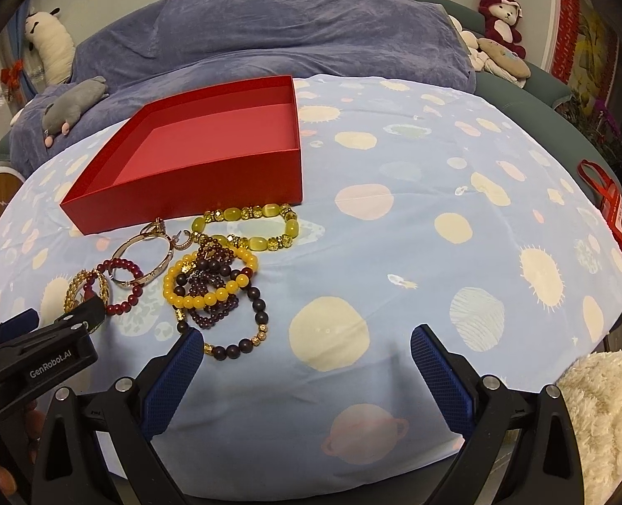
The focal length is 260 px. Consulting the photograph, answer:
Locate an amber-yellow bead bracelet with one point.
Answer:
(207, 283)

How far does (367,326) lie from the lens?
5.67 inches

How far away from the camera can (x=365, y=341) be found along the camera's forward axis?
0.14m

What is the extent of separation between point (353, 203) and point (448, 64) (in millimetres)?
1214

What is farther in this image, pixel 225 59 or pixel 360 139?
pixel 225 59

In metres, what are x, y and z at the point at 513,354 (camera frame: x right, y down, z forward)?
(0.137, 0.068, 0.123)

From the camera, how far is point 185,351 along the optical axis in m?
0.09

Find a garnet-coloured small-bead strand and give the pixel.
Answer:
(214,250)

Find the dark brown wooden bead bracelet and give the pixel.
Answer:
(233, 352)

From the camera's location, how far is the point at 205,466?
0.305ft

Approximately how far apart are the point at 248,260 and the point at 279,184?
6.4 cm

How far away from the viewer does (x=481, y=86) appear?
0.81 meters

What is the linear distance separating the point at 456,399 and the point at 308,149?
25.5 cm

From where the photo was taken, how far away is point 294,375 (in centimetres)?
12.8

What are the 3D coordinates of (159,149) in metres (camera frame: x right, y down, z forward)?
(-0.204, -0.141, 0.284)

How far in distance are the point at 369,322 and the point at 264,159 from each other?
0.13 m

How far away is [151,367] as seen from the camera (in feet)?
0.24

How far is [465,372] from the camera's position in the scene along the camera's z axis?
7.1 centimetres

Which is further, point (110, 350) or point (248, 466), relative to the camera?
point (110, 350)

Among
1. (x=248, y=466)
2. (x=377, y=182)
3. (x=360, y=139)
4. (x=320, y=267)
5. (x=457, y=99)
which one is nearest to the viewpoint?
(x=248, y=466)
